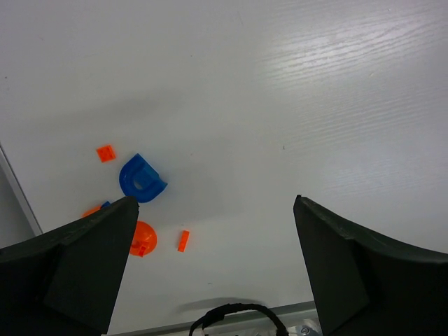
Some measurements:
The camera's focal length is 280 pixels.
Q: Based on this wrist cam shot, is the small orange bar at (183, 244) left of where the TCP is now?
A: Yes.
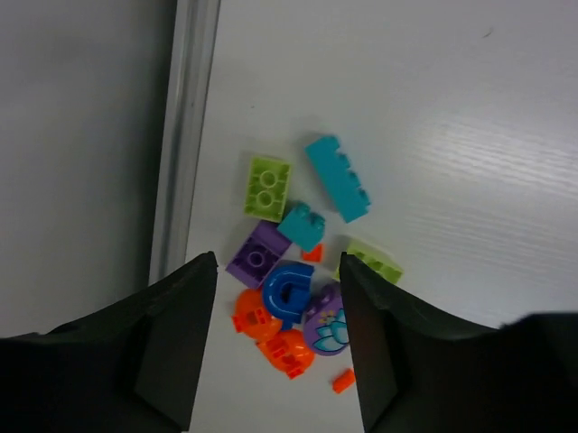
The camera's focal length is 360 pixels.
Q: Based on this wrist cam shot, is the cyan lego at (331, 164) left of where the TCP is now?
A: No.
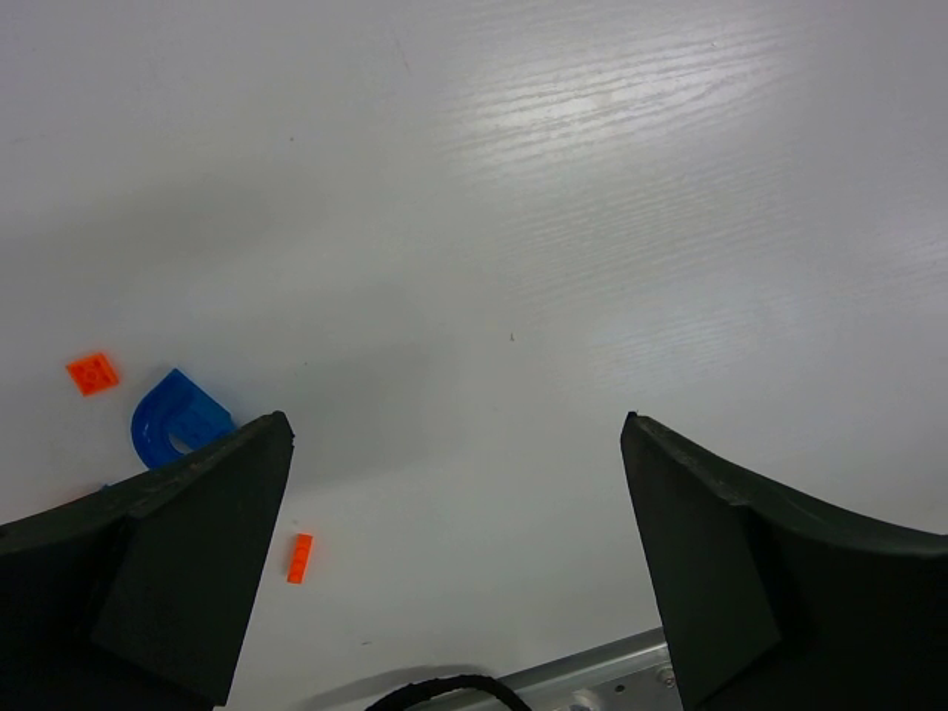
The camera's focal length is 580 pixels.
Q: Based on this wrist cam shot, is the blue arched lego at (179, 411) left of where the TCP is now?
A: Yes.
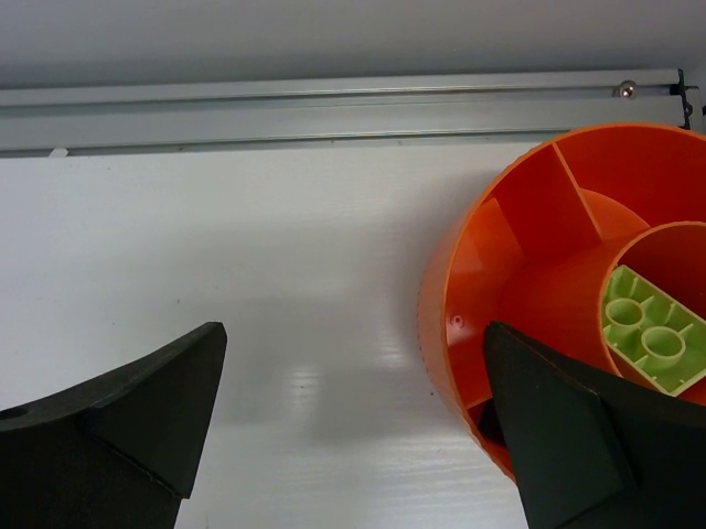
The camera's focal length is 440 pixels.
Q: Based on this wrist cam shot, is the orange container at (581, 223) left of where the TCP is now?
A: No.
